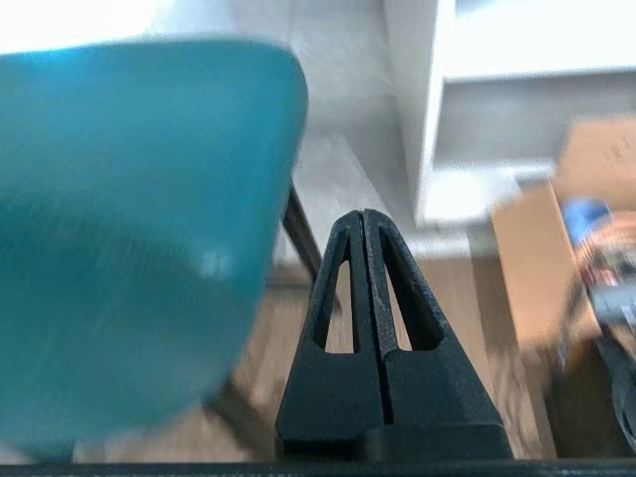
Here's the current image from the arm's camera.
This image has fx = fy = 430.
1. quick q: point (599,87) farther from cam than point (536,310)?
Yes.
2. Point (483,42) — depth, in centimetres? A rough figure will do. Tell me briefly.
It's 66 centimetres away.
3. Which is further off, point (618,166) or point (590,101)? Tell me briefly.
That's point (590,101).
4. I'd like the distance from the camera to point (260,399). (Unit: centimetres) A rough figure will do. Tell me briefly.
It's roughly 83 centimetres from the lens.
